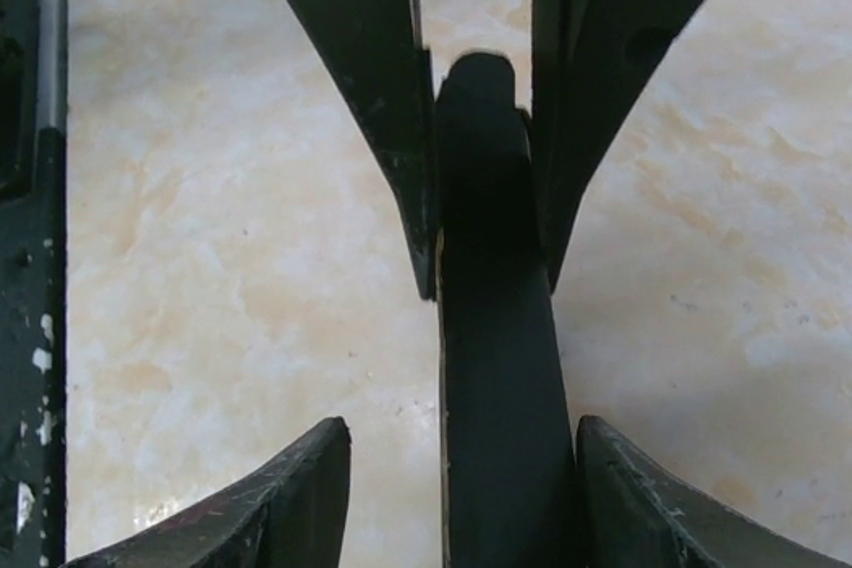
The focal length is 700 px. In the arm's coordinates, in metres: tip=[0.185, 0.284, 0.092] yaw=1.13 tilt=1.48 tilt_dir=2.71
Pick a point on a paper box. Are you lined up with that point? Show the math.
Paper box: pixel (506, 481)
Where the gripper would land if lowered vertically: (464, 436)
Gap right in the picture ≈ 0.009 m
Gap up in the picture ≈ -0.018 m
Picture right, in the arm's axes = (cos(yaw), sin(yaw)) = (cos(1.13), sin(1.13)) = (0.427, 0.904)
Picture up, in the arm's axes = (-sin(yaw), cos(yaw)) = (-0.904, 0.427)
Move = gap right × picture right + gap up × picture up = 0.009 × (0.427, 0.904) + (-0.018) × (-0.904, 0.427) = (0.020, 0.000) m
Goal = tip + move = (0.185, 0.284) + (0.020, 0.000) = (0.205, 0.284) m
Length of the move = √(0.020² + 0.000²) = 0.02000 m
Lined up (within 0.02 m)? 0.02000 ≥ 0.02, so no
